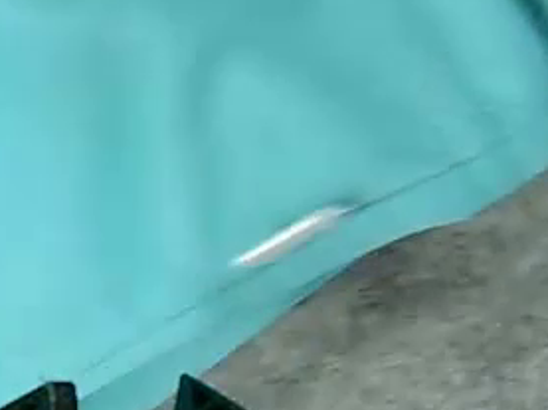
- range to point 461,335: 20.4 cm
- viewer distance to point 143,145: 17.6 cm
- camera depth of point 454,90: 18.5 cm
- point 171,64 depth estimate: 17.2 cm
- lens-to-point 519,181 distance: 19.3 cm
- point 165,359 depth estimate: 19.3 cm
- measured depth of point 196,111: 17.6 cm
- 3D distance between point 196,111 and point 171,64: 1.1 cm
